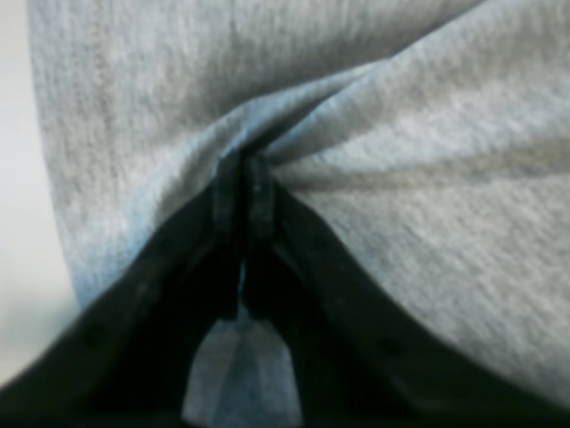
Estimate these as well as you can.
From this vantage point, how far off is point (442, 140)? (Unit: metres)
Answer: ~0.114 metres
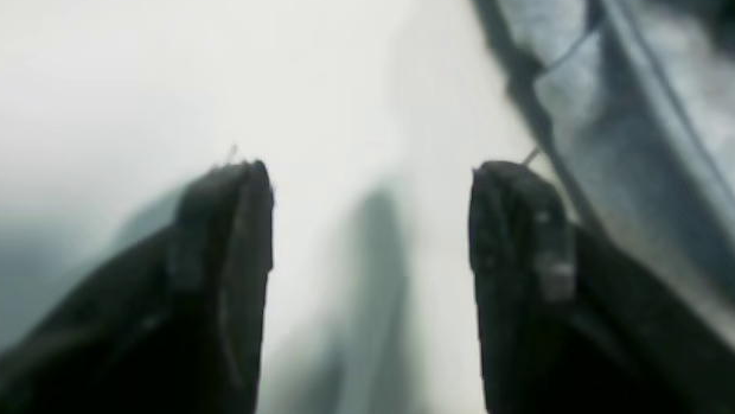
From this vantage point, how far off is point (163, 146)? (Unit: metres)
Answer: ~0.130 metres
